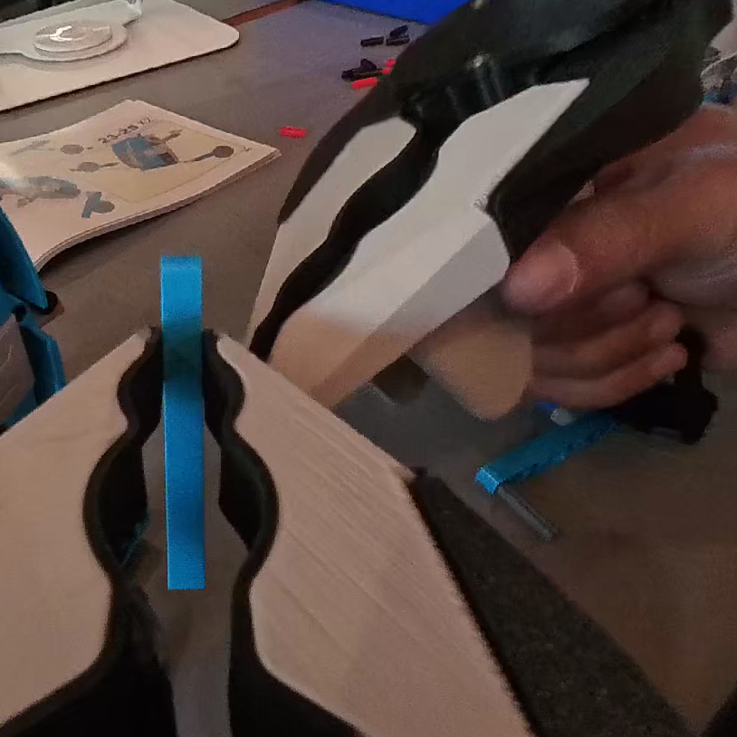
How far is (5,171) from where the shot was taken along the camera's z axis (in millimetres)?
374

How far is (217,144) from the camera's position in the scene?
43.2 cm

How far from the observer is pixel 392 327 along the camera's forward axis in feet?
0.49

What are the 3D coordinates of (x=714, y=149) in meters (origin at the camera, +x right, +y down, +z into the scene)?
(0.080, -0.053, 0.211)

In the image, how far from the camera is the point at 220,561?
220 mm

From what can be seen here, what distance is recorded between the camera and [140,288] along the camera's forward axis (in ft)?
1.06

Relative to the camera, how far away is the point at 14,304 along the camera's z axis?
0.20m

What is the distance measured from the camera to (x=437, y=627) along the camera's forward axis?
78 mm

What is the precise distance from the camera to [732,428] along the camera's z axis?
0.29m

